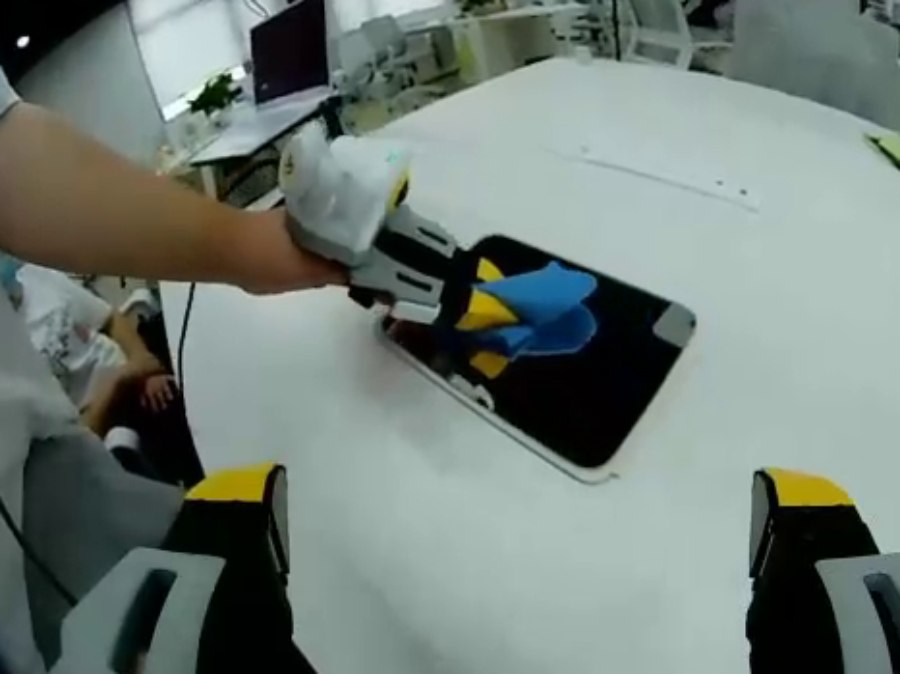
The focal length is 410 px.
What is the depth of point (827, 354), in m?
0.245
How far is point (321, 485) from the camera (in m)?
0.242
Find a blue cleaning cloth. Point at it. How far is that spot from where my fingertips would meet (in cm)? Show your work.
Where the fingertips would meet: pixel (534, 456), depth ~ 12.8 cm
Blue cleaning cloth: pixel (547, 296), depth ~ 29.4 cm
Ahead = object depth - fingertip depth = 29.4 - 12.8 = 16.6 cm
Right of the fingertips ~ 2.2 cm
Down from the fingertips ~ -5.1 cm
Total distance = sqrt(ahead**2 + right**2 + down**2) = sqrt(16.6**2 + 2.2**2 + (-5.1)**2) = 17.5 cm
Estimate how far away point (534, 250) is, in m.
0.391
